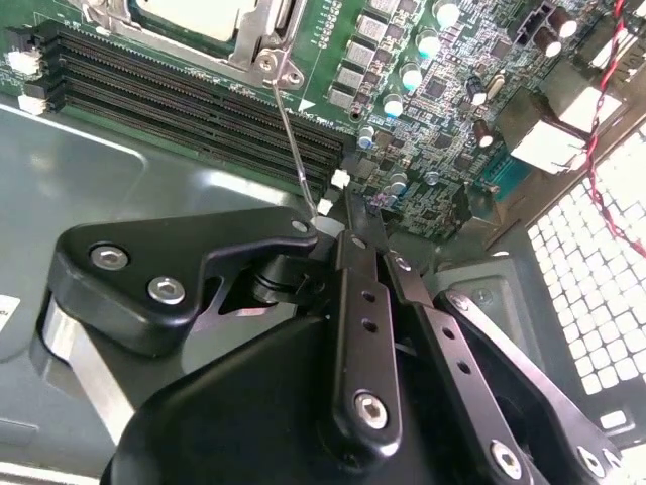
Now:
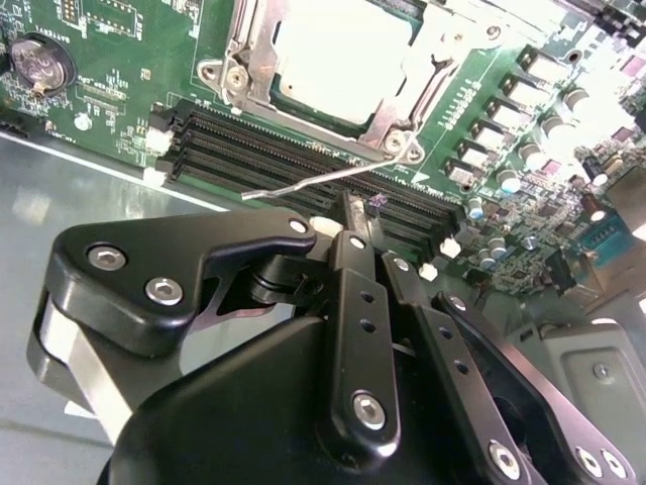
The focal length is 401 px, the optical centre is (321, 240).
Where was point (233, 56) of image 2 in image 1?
out of view
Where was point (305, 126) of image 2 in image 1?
[177, 48]
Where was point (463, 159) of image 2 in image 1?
[339, 79]
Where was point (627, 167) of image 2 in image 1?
[512, 88]
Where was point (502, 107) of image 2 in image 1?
[366, 18]
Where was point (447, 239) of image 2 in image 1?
[337, 171]
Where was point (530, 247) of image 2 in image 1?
[432, 182]
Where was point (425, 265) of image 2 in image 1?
[322, 200]
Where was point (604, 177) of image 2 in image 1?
[482, 96]
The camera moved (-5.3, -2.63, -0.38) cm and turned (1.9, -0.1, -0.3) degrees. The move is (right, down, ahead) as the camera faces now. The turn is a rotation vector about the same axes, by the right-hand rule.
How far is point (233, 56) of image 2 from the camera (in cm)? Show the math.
In image 1: out of view, so can't triangulate
Estimated depth ≈ 15.2 cm
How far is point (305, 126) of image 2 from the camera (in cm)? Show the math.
In image 1: (177, 48)
Lens distortion: small
With the camera's turn undone = (177, 48) rotated by (-1.9, 0.1, 0.3) degrees = (181, 63)
Parallax in x = 181 - 305 = -124 px
Pixels from centre = 181 - 321 = -140 px
Depth = (focal length * move right - pixels from centre * move ahead) / parallax = (401 * (-5.3) - (-140) * (-0.38)) / (-124) = (-2125.3 - 53.2) / (-124) = -2178.5 / (-124) = 17.6 cm
